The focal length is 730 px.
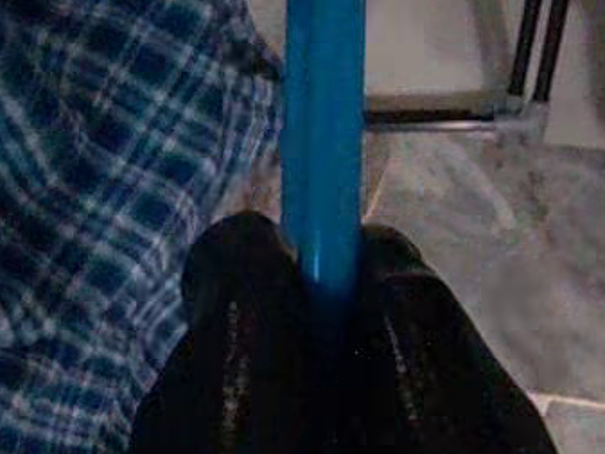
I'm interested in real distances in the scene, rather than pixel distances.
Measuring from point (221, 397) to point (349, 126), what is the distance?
0.031 metres

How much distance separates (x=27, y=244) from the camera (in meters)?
0.178

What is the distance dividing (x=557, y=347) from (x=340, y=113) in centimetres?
74.7

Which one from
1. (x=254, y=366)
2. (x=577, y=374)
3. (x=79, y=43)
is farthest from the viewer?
(x=577, y=374)

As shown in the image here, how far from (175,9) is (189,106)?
0.028m

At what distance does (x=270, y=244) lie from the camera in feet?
0.278

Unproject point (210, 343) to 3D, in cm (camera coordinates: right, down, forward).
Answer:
(-0.9, 1.1, 6.8)

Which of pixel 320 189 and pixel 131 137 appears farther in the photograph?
pixel 131 137

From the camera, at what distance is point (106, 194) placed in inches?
7.83

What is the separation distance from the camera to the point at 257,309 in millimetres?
74

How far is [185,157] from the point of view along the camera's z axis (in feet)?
0.716

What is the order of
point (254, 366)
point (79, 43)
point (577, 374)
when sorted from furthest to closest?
point (577, 374) → point (79, 43) → point (254, 366)

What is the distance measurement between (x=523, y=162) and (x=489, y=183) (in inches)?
1.77

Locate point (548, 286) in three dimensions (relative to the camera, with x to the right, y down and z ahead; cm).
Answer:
(25.9, 6.2, 78.3)

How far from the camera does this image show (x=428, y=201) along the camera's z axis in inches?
32.49

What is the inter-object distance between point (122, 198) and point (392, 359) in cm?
14.8

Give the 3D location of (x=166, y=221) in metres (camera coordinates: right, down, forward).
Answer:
(-0.041, -0.002, 0.215)

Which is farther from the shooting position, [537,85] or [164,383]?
[537,85]

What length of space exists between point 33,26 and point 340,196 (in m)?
0.136

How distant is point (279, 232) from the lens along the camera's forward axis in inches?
3.52

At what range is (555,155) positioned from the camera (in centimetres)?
82.4

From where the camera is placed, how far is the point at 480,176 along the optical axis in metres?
0.827

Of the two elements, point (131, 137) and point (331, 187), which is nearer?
point (331, 187)
